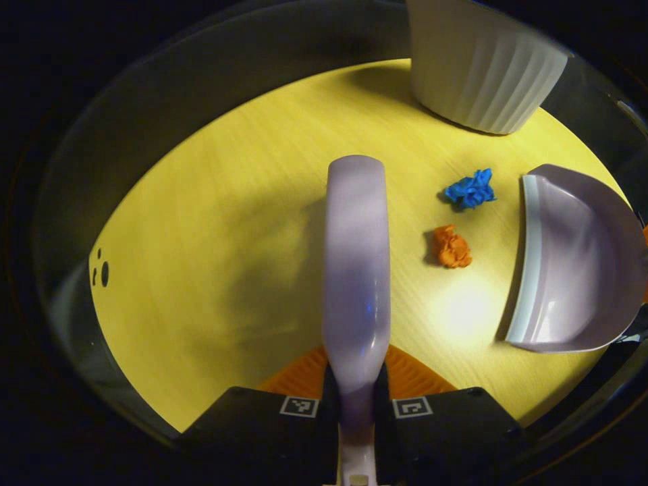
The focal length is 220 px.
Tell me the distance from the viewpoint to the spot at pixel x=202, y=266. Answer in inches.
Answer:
About 8.0 in
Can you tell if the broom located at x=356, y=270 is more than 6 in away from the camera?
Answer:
Nope
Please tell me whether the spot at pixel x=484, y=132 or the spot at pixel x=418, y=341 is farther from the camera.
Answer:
The spot at pixel x=484, y=132
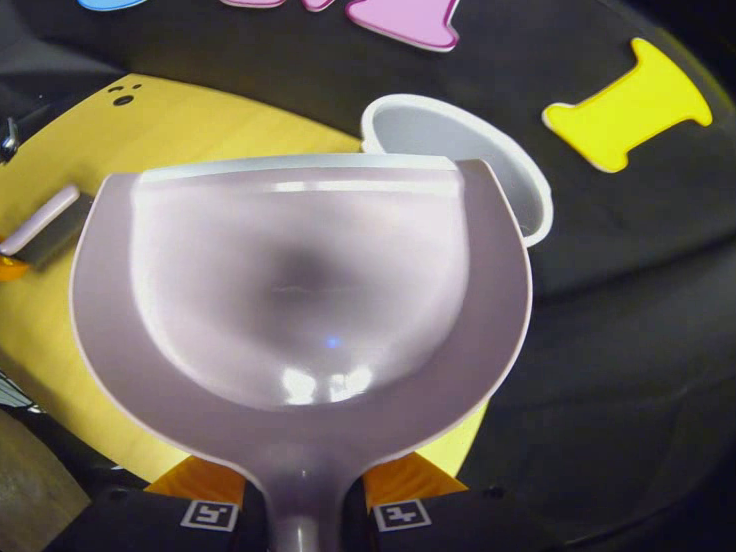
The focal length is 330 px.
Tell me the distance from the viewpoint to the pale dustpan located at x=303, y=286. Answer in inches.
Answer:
About 5.9 in
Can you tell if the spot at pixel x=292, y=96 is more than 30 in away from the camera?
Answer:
Nope
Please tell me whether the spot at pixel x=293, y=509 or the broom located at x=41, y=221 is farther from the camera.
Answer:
The broom located at x=41, y=221
